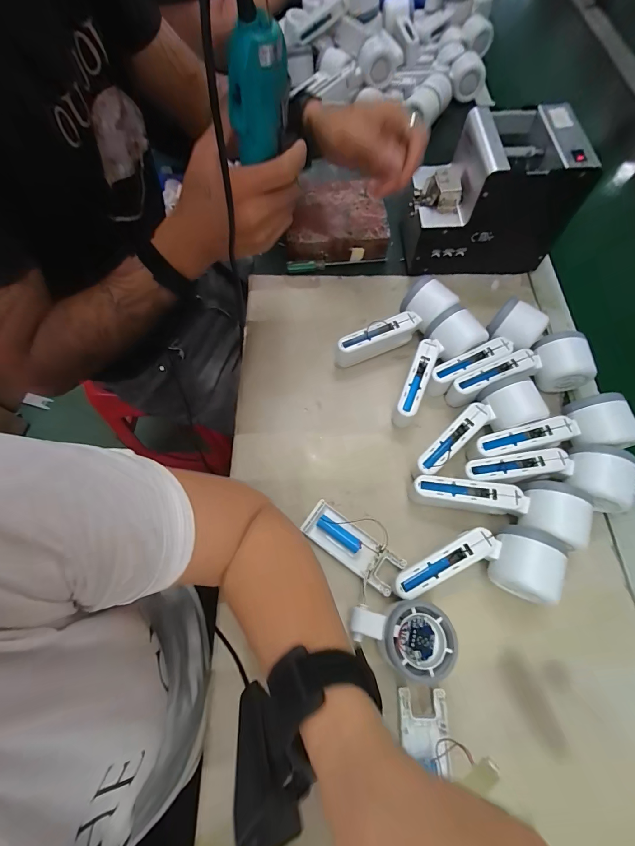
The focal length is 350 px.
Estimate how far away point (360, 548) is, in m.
0.340
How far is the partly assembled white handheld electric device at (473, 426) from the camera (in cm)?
38.9
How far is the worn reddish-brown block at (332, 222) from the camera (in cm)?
52.5
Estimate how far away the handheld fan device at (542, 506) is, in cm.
34.8
